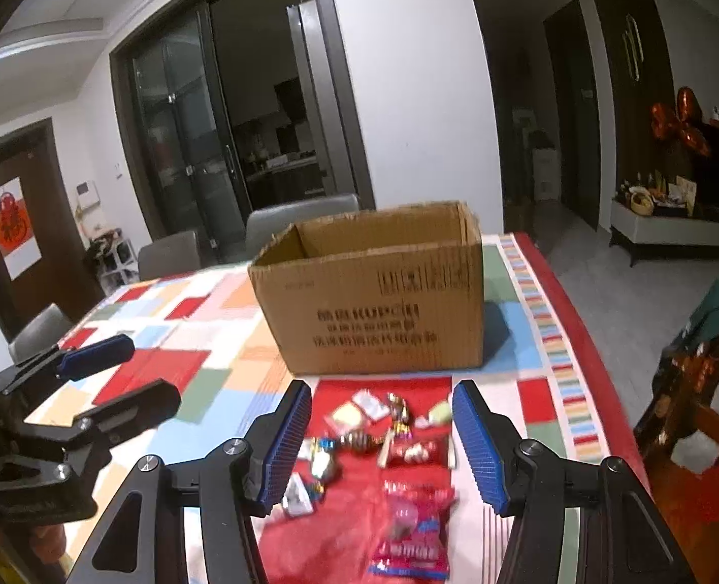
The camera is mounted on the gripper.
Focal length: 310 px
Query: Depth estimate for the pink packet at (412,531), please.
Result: 0.172 meters
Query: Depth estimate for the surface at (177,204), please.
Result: 1.768 meters
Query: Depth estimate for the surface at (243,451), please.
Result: 0.074 meters
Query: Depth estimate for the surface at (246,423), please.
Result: 0.324 meters
